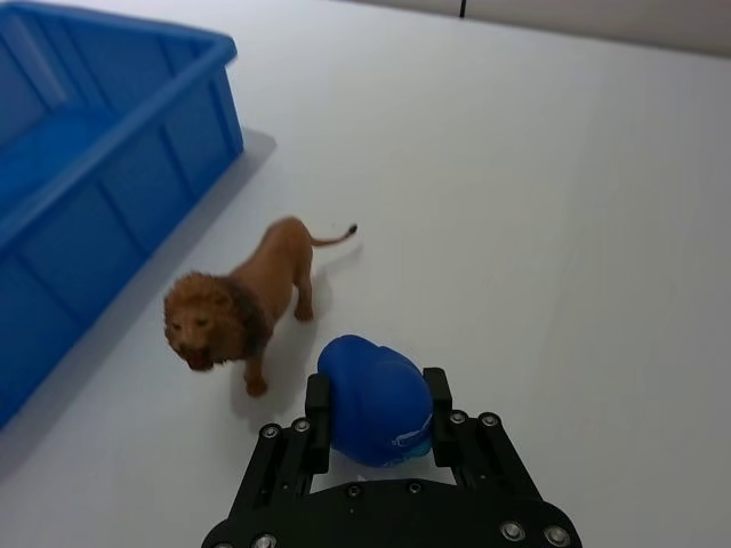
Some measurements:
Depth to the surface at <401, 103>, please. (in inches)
13.8 inches

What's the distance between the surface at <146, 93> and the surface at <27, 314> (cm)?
18.5 centimetres

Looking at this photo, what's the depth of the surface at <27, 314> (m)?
0.186 metres

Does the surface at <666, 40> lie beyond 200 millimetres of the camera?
yes

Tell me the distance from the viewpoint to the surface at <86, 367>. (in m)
0.209 metres

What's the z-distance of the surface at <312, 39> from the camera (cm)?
41.2 centimetres

